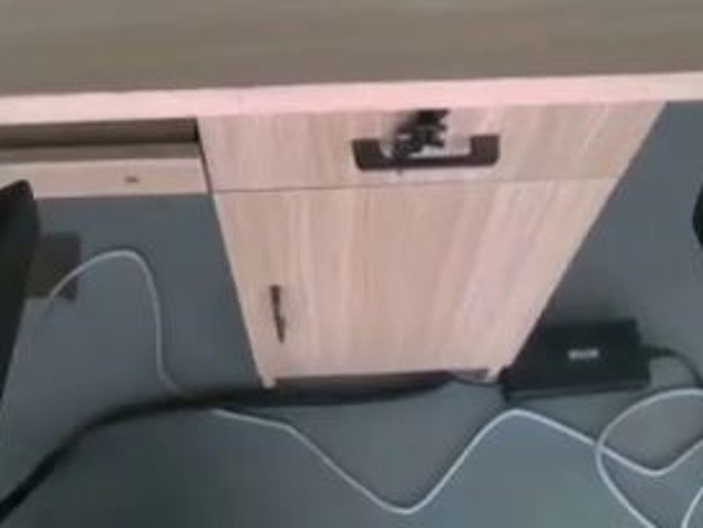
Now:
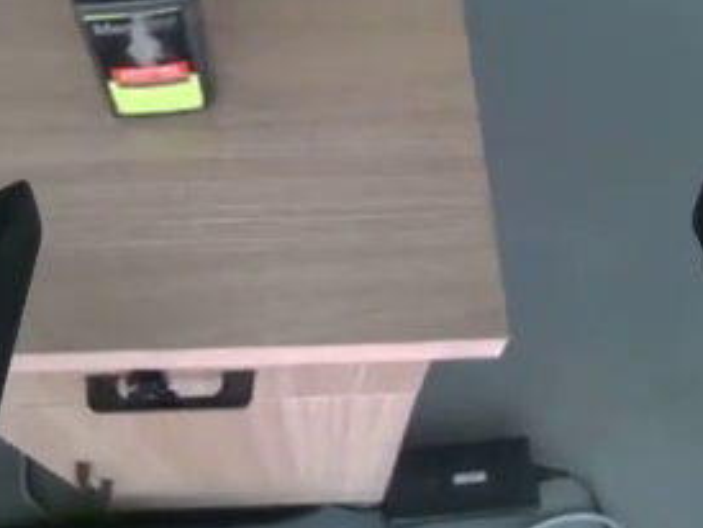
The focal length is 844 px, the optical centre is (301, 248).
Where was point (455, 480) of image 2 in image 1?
[570, 356]
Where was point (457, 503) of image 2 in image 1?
[573, 377]
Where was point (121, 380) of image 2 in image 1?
[386, 142]
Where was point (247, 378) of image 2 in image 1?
[492, 141]
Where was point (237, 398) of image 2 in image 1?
[486, 158]
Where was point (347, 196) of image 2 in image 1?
out of view
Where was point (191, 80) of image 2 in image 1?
out of view
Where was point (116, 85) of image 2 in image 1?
out of view
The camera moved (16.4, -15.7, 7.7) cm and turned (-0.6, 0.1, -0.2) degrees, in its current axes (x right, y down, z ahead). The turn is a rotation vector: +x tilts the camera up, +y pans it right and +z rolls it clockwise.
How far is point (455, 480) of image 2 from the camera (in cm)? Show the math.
Match in image 1: (570, 356)
Lens distortion: small
Corrected for the turn = (570, 356) rotated by (0.6, -0.1, 0.2) degrees = (568, 348)
Parallax in y = 348 - 480 = -132 px
Pixels from centre = 348 - 248 = 100 px
Depth = (focal length · move down - pixels from centre · move ahead) / parallax = (844 · (-15.7) - 100 · 7.7) / (-132) = (-13250.8 - 770) / (-132) = -14020.8 / (-132) = 106.2 cm
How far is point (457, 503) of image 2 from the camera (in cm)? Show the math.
Match in image 1: (573, 377)
Lens distortion: small
Corrected for the turn = (573, 377) rotated by (0.6, -0.1, 0.2) degrees = (571, 369)
Parallax in y = 369 - 503 = -134 px
Pixels from centre = 369 - 248 = 121 px
Depth = (focal length · move down - pixels from centre · move ahead) / parallax = (844 · (-15.7) - 121 · 7.7) / (-134) = (-13250.8 - 931.7) / (-134) = -14182.5 / (-134) = 105.8 cm
